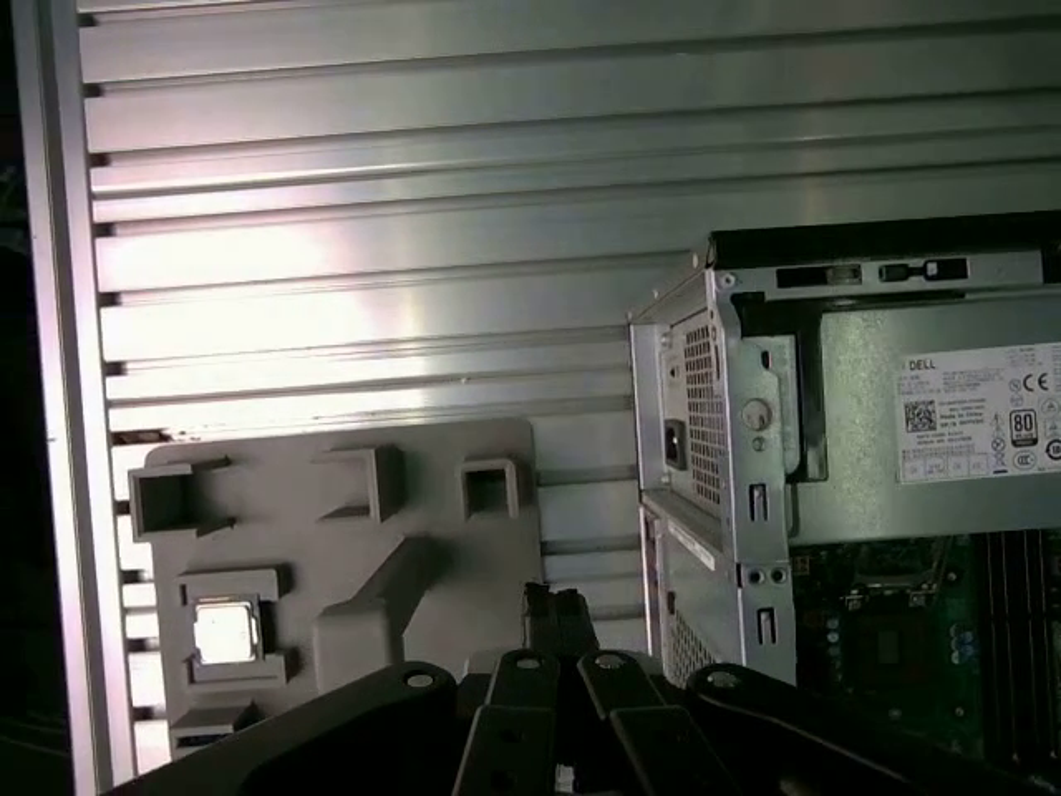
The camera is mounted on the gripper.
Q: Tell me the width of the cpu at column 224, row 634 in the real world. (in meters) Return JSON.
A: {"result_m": 0.034}
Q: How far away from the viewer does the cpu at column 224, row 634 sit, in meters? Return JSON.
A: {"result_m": 0.354}
